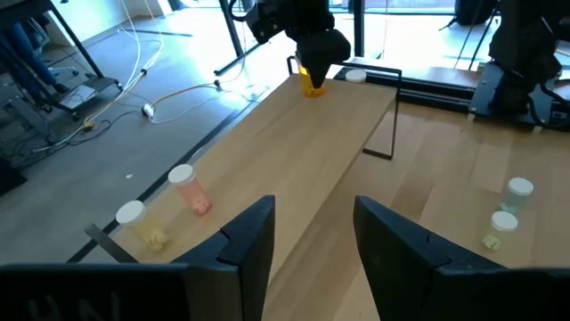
How far forward is the pink bottle seen at <190, 189>, measured from the fingertips along where the gripper points? Use centimetres. A rough figure will do. Don't use digits.
Answer: Nineteen centimetres
How do I reposition the tool tip sideways and up or down so it's aimed at the yellowish bottle seen at <141, 224>? Use centimetres. A rough figure will do. Don't use digits.
Answer: Left sixteen centimetres, down ten centimetres
Tell me whether the jaws would still fall short of the yellowish bottle seen at <141, 224> once pushed 9.5 centimetres along their axis. Answer yes or no.
Answer: Yes
On which side, left or right, of the fingers is the pink bottle seen at <190, 189>?
Answer: Left
